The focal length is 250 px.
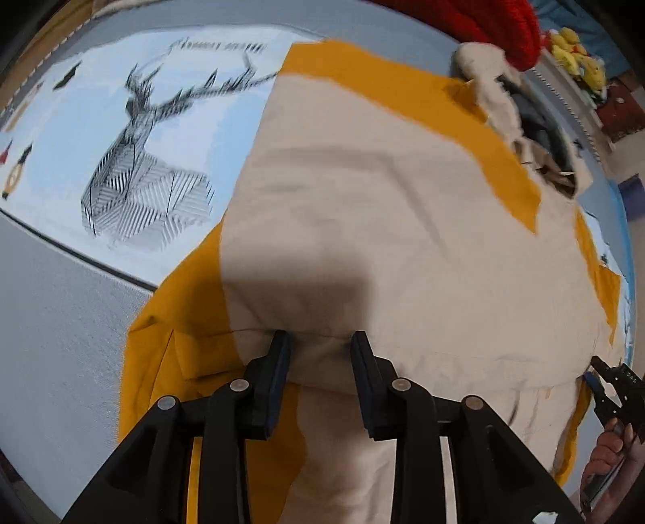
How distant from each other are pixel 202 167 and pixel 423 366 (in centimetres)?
18.9

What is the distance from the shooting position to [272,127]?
12.4cm

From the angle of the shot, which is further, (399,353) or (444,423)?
(399,353)

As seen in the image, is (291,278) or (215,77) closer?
(291,278)

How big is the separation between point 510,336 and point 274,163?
205mm

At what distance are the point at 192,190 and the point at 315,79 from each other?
0.114 m

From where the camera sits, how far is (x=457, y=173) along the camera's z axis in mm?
143

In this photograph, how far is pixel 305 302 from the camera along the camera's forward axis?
11.7 cm

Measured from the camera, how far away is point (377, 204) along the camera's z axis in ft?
0.421

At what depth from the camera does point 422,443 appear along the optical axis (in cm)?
5.1

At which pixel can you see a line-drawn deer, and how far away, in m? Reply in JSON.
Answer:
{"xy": [141, 181], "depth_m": 0.132}

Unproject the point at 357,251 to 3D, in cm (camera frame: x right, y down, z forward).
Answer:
(1.8, -1.1, 12.3)

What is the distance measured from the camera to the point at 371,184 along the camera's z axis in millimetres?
127

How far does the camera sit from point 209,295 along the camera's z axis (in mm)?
108

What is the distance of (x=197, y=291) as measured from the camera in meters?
0.106

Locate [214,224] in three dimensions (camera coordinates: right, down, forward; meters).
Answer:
(-0.065, -0.030, 0.139)

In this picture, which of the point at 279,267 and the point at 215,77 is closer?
the point at 279,267

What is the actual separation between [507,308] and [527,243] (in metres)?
0.073

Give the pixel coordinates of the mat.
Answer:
(60, 181)
